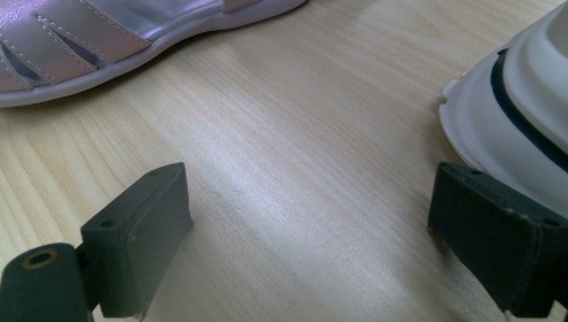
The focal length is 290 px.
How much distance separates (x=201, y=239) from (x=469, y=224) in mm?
79

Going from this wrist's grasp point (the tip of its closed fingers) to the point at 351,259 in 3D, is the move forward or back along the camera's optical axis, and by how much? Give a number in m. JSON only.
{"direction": "back", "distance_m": 0.018}

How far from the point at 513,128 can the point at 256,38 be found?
0.372ft

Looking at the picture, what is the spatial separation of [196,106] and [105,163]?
42 millimetres

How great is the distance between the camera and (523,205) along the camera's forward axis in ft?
0.21

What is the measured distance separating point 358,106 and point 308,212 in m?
0.05

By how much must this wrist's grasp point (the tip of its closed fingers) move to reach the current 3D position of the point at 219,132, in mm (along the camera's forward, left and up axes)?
(6, 35, 18)

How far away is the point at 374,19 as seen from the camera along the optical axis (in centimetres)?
15.2

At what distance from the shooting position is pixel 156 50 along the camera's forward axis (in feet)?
0.43

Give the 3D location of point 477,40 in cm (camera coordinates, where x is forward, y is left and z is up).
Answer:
(14.4, -9.6, 5.9)

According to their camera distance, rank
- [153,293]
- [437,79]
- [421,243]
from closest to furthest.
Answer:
[153,293]
[421,243]
[437,79]

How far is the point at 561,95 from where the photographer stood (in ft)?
0.24

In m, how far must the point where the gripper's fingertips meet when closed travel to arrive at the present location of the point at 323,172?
0.007

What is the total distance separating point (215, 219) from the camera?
0.331 feet

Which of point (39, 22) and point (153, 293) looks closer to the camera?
point (153, 293)

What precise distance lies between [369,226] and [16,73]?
0.452ft

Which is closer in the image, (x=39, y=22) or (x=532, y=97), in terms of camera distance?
(x=532, y=97)

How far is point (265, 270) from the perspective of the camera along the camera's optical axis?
9.3cm

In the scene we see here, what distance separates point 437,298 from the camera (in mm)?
88

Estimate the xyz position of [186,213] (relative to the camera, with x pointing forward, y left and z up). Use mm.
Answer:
(98, 32, -18)

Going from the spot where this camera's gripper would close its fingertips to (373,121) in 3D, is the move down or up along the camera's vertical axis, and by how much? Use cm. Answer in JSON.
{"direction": "up", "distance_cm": 2.3}

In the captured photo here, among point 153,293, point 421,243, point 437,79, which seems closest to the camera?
point 153,293

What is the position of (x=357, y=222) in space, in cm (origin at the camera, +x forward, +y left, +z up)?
(10.0, -2.5, -2.1)

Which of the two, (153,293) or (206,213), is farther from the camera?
(206,213)

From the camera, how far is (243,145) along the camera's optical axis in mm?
115

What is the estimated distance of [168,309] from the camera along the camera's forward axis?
87 mm
